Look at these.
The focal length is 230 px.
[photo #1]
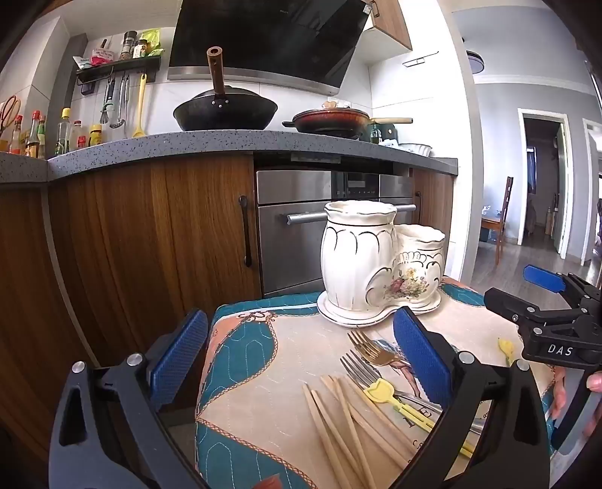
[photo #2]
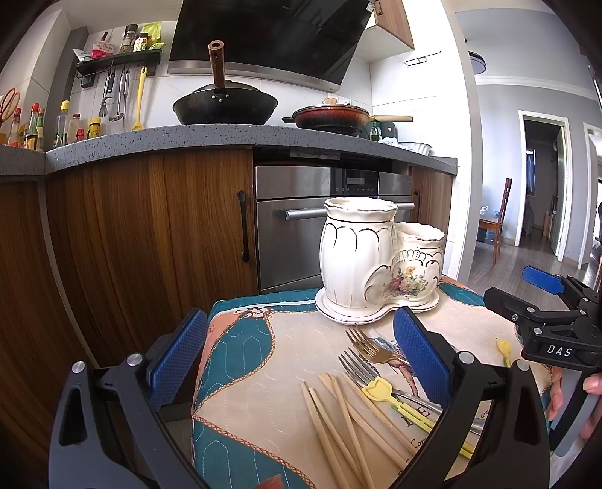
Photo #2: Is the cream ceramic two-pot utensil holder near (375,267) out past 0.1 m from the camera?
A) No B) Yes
B
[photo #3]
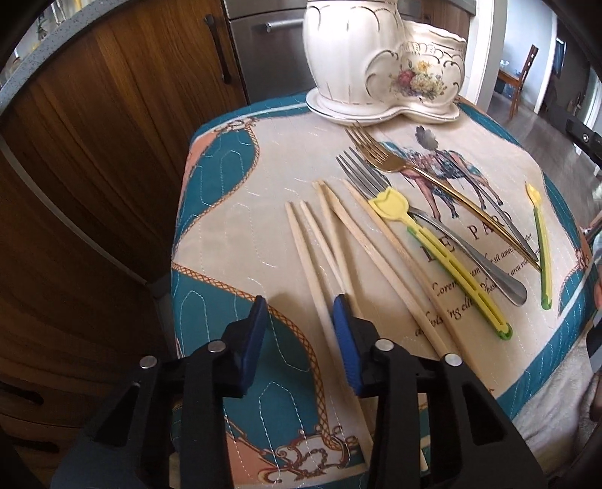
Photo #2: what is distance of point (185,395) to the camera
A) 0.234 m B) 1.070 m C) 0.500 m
C
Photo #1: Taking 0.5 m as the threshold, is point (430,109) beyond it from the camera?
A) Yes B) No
A
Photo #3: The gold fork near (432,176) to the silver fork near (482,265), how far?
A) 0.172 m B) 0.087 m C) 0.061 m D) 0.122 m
B
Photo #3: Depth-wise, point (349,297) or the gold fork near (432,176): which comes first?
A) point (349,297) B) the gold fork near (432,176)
A
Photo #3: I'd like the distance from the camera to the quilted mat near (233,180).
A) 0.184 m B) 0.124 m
A
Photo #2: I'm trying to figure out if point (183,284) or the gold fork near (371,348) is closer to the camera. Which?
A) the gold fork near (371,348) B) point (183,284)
A
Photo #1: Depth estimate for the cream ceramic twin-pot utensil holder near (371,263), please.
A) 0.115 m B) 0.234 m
B
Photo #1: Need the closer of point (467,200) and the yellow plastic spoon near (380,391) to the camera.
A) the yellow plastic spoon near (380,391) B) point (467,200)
A
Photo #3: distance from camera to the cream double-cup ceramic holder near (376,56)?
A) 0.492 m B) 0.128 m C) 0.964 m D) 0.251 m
B
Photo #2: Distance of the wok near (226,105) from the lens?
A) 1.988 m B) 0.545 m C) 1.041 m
B
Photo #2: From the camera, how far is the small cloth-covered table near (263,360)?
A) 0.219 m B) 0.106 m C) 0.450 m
A
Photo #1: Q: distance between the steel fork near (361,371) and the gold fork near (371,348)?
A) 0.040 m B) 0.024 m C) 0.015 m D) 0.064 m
A
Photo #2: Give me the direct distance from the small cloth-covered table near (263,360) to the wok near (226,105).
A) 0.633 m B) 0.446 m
A
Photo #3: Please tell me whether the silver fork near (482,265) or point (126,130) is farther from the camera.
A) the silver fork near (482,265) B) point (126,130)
B
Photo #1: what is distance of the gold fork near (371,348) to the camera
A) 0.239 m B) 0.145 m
A
